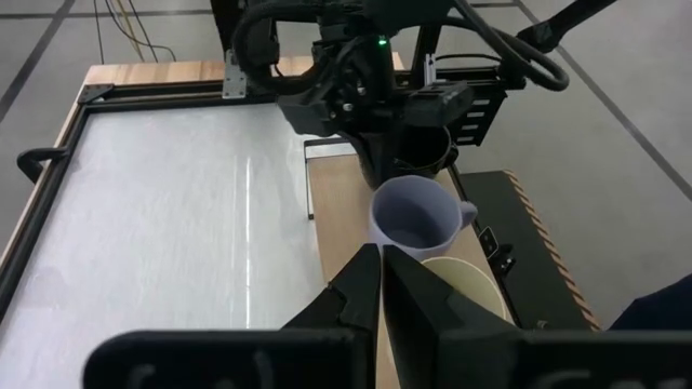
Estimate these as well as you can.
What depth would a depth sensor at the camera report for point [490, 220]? About 150.8 centimeters.
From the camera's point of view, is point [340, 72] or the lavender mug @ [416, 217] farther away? The lavender mug @ [416, 217].
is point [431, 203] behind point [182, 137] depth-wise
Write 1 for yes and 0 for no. 0
